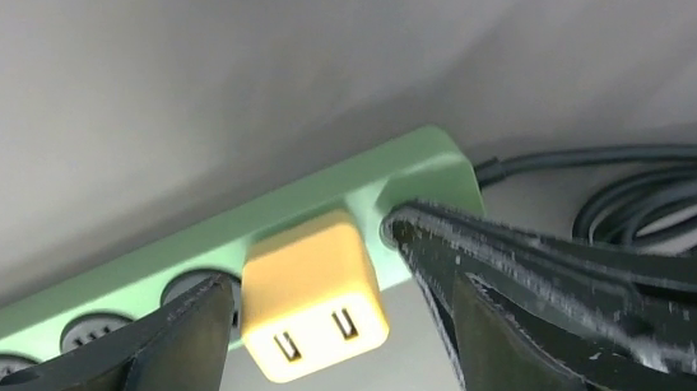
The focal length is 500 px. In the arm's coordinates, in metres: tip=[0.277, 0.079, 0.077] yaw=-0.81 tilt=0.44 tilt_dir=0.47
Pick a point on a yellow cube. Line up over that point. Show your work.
Yellow cube: at (312, 299)
Spot straight below the gripper: (341, 286)
Error right in the picture ≈ -0.009 m
Error up in the picture ≈ 0.002 m
Picture right, in the arm's axes = (cos(yaw), sin(yaw)) = (cos(-0.81), sin(-0.81)) = (0.689, -0.724)
Picture up, in the arm's axes = (-sin(yaw), cos(yaw)) = (0.724, 0.689)
Move = error right * picture right + error up * picture up = -0.009 * (0.689, -0.724) + 0.002 * (0.724, 0.689) = (-0.005, 0.008) m
Target = tip + move = (0.277, 0.079) + (-0.005, 0.008) = (0.272, 0.087) m
Distance to move = sqrt((-0.005)^2 + 0.008^2) = 0.009 m
Lined up before moving (within 0.02 m)? 0.009 < 0.02, so yes
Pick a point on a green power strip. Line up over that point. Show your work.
Green power strip: at (421, 164)
Spot straight below the gripper: (341, 286)
Error right in the picture ≈ 0.034 m
Error up in the picture ≈ 0.023 m
Picture right, in the arm's axes = (cos(yaw), sin(yaw)) = (cos(-0.81), sin(-0.81)) = (0.689, -0.724)
Picture up, in the arm's axes = (-sin(yaw), cos(yaw)) = (0.724, 0.689)
Move = error right * picture right + error up * picture up = 0.034 * (0.689, -0.724) + 0.023 * (0.724, 0.689) = (0.040, -0.009) m
Target = tip + move = (0.277, 0.079) + (0.040, -0.009) = (0.317, 0.070) m
Distance to move = sqrt(0.040^2 + (-0.009)^2) = 0.041 m
Lined up before moving (within 0.02 m)? 0.041 >= 0.02, so no
